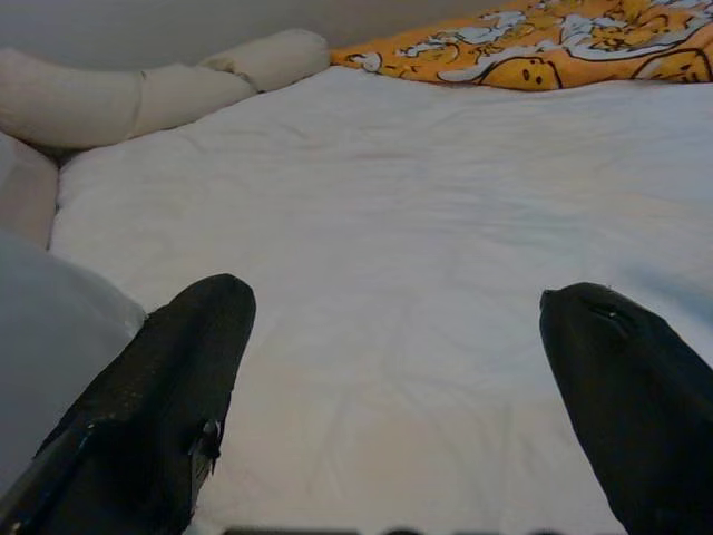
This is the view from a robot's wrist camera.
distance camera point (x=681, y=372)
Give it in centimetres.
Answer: The depth is 6.6cm.
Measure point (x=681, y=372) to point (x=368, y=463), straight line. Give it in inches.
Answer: ~10.0in
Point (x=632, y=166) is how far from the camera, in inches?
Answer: 21.1in or so.
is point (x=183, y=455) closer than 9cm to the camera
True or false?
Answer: True
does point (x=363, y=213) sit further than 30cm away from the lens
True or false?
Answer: True
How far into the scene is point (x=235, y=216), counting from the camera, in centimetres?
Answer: About 61.5cm.
